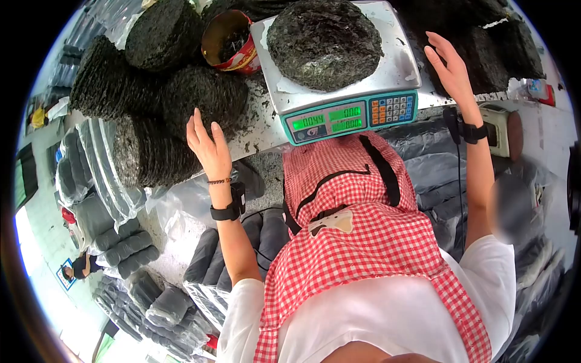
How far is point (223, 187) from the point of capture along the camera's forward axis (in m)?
0.321

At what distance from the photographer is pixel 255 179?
125.8cm

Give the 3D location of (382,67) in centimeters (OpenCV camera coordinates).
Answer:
(16.8, -24.3, 29.0)

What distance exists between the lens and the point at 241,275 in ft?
1.121

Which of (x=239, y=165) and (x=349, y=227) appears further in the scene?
(x=239, y=165)

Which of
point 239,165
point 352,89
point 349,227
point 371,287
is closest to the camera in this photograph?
point 371,287

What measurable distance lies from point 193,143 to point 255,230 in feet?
3.799

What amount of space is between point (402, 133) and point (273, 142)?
2.924 feet

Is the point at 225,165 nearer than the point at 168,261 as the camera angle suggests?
Yes

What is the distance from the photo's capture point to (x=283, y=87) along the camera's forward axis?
330 millimetres

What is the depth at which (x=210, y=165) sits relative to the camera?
0.317m

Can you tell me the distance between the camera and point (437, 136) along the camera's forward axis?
3.169ft

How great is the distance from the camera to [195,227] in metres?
1.703

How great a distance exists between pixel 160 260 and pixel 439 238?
3262 mm

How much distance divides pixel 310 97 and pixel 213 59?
0.341 m

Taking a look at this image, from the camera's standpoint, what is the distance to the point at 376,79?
11.92 inches

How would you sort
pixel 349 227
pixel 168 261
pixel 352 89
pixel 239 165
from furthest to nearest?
pixel 168 261, pixel 239 165, pixel 352 89, pixel 349 227

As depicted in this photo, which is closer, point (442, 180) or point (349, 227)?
point (349, 227)

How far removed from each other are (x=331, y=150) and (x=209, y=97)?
0.339 metres

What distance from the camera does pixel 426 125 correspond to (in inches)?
37.95

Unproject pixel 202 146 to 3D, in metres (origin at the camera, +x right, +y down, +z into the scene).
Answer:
(-0.178, -0.075, 0.306)

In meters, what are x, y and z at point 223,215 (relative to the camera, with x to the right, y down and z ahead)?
(-0.143, 0.053, 0.331)

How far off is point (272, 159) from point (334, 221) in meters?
1.163
